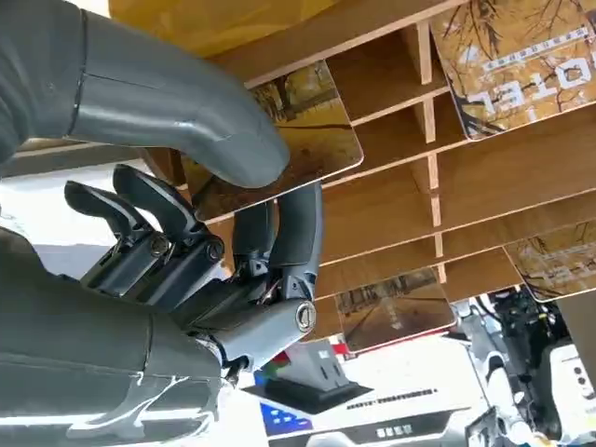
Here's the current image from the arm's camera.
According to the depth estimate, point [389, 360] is 6.92 metres from the camera.
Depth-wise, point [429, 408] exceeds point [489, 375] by 4.71 metres.
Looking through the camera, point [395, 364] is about 6.88 metres away.
